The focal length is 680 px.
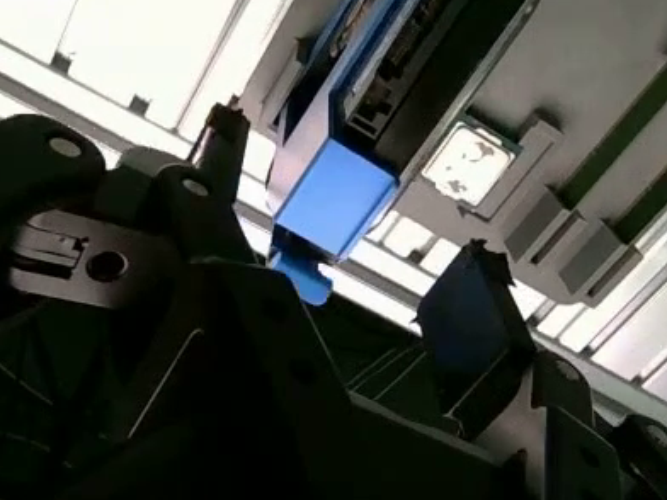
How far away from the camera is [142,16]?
29.6 cm

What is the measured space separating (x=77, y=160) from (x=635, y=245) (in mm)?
299

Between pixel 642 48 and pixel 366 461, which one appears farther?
pixel 642 48

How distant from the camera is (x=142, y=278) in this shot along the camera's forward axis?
10.1 cm

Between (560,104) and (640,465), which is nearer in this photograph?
(640,465)

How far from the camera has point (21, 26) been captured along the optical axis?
0.296m

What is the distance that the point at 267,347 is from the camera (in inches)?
3.14

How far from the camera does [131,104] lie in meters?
0.316

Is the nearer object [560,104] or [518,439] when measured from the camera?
[518,439]

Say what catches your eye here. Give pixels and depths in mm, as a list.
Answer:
- disk (438, 24): 153 mm

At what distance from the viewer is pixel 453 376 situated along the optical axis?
0.429 feet

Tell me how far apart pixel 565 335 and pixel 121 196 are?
32.9 cm

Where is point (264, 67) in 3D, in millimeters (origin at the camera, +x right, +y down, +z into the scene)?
(-31, -82, 301)

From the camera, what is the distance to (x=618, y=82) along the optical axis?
30.9cm

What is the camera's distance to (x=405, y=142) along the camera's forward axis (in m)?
0.166

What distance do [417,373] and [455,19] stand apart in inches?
53.50

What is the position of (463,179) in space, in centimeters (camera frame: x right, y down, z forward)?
(6.0, -3.3, 31.7)
